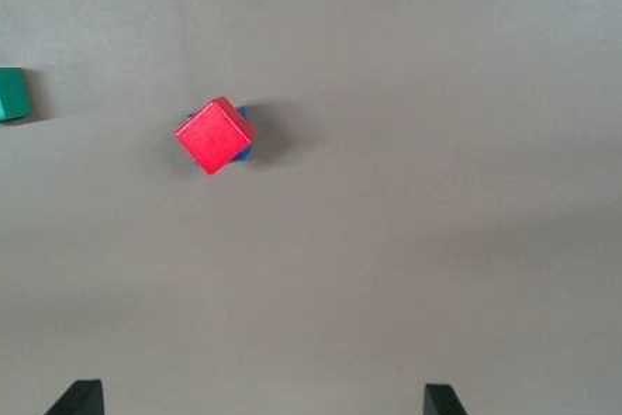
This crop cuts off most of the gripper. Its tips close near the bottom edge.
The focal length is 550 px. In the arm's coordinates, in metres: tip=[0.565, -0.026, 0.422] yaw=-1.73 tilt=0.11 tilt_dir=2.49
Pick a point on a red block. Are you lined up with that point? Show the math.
Red block: at (216, 132)
Going straight down, the gripper lands at: (311, 172)
Error right in the image ≈ -0.080 m
Error up in the image ≈ 0.050 m
Image right, in the arm's axes = (cos(yaw), sin(yaw)) = (cos(-1.73), sin(-1.73)) = (-0.159, -0.987)
Image up, in the arm's axes = (-sin(yaw), cos(yaw)) = (0.987, -0.159)
Move = error right × image right + error up × image up = -0.080 × (-0.159, -0.987) + 0.050 × (0.987, -0.159) = (0.062, 0.071) m
New position = tip + move = (0.565, -0.026) + (0.062, 0.071) = (0.627, 0.045) m
Length of the move = √(0.062² + 0.071²) = 0.094 m
Lined up (within 0.02 m)? 0.094 ≥ 0.02, so no
